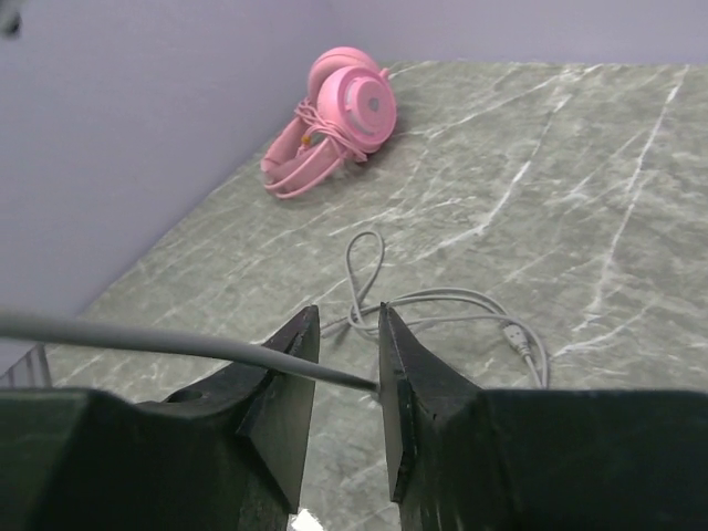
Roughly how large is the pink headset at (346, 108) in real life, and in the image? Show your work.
Actual size ≈ 19.6 cm
Edges: (302, 191), (373, 60)
Size in the image = √((373 − 302)² + (191 − 60)²) = 149 px
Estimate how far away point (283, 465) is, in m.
0.090
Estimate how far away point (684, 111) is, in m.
0.393
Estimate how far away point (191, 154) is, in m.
0.691
